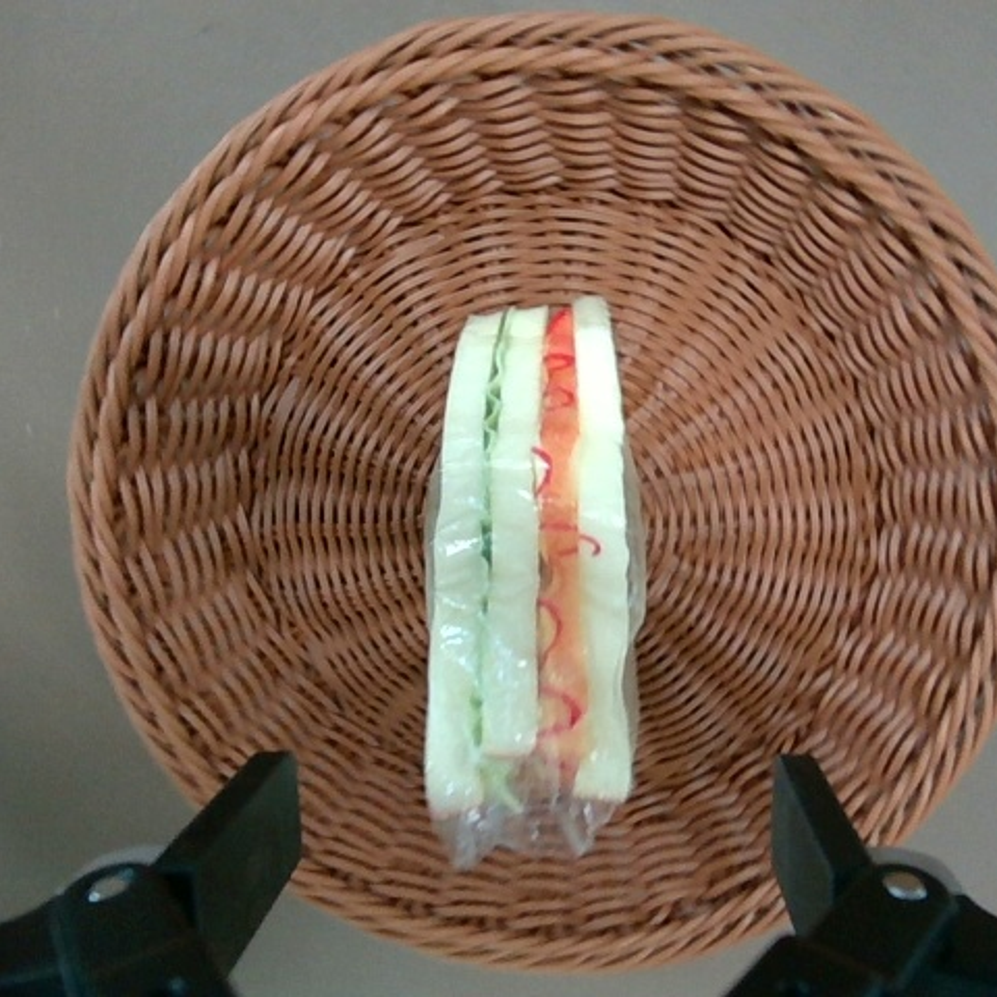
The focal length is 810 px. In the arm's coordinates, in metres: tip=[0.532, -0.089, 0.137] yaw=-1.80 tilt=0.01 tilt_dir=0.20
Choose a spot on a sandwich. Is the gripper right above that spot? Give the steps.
Sandwich: at (530, 566)
Where the gripper would land: (546, 736)
Error right in the image ≈ -0.006 m
Error up in the image ≈ 0.033 m
Image right, in the arm's axes = (cos(yaw), sin(yaw)) = (cos(-1.80), sin(-1.80)) = (-0.227, -0.974)
Image up, in the arm's axes = (-sin(yaw), cos(yaw)) = (0.974, -0.227)
Move = error right × image right + error up × image up = -0.006 × (-0.227, -0.974) + 0.033 × (0.974, -0.227) = (0.034, -0.002) m
Goal = tip + move = (0.532, -0.089) + (0.034, -0.002) = (0.566, -0.091) m
Distance to move = √(0.034² + (-0.002)²) = 0.034 m
Lined up (within 0.02 m)? 0.034 ≥ 0.02, so no
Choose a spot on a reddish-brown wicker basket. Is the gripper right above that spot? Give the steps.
Reddish-brown wicker basket: at (823, 418)
Where the gripper would land: (546, 736)
Error right in the image ≈ 0.089 m
Error up in the image ≈ 0.064 m
Image right, in the arm's axes = (cos(yaw), sin(yaw)) = (cos(-1.80), sin(-1.80)) = (-0.227, -0.974)
Image up, in the arm's axes = (-sin(yaw), cos(yaw)) = (0.974, -0.227)
Move = error right × image right + error up × image up = 0.089 × (-0.227, -0.974) + 0.064 × (0.974, -0.227) = (0.042, -0.101) m
Goal = tip + move = (0.532, -0.089) + (0.042, -0.101) = (0.574, -0.190) m
Distance to move = √(0.042² + (-0.101)²) = 0.109 m
Lined up (within 0.02 m)? 0.109 ≥ 0.02, so no
